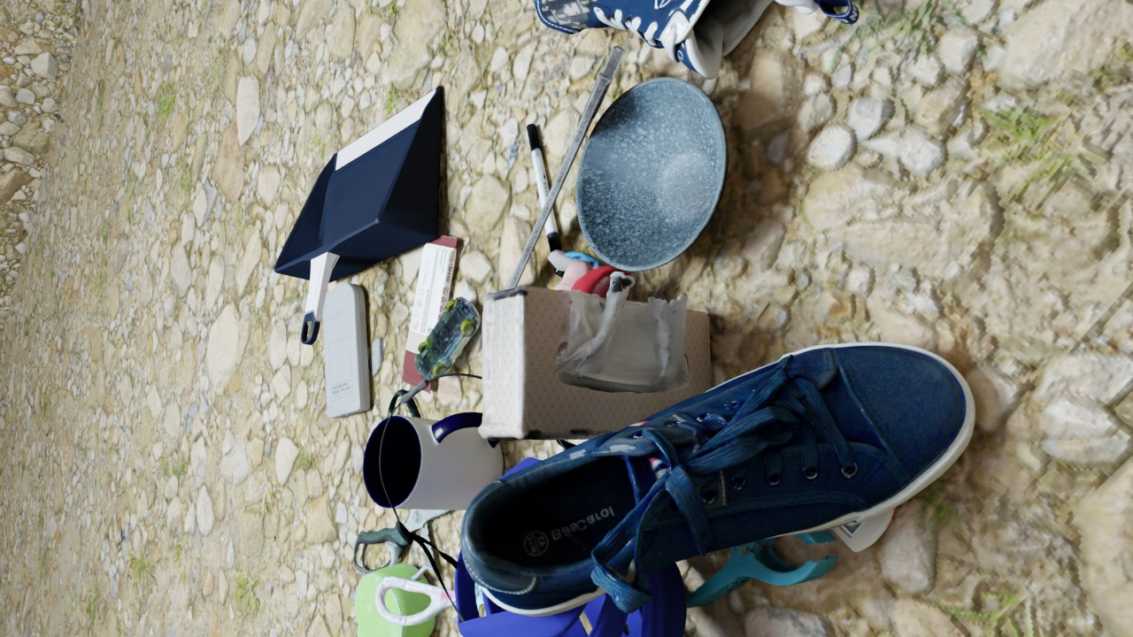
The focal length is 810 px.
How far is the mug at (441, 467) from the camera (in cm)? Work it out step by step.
Edges: (363, 461), (503, 461)
Physical size parallel to the image plane ≈ 12.3 cm
Apparent size = 503 - 363 = 140 px
Distance = focal length · physical size / apparent size = 810 · 12.3 / 140 = 71.2 cm
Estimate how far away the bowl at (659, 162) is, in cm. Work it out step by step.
Edges: (651, 79), (651, 269)
Physical size parallel to the image plane ≈ 13.7 cm
Apparent size = 269 - 79 = 190 px
Distance = focal length · physical size / apparent size = 810 · 13.7 / 190 = 58.4 cm
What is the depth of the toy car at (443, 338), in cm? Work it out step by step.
Edges: (472, 303), (422, 378)
Physical size parallel to the image plane ≈ 8.7 cm
Apparent size = √((472 - 422)² + (378 - 303)²) = 90 px
Distance = focal length · physical size / apparent size = 810 · 8.7 / 90 = 78.3 cm
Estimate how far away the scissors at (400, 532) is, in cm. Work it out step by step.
Edges: (406, 390), (387, 567)
Physical size parallel to the image plane ≈ 18.5 cm
Apparent size = √((406 - 387)² + (567 - 390)²) = 178 px
Distance = focal length · physical size / apparent size = 810 · 18.5 / 178 = 84.2 cm
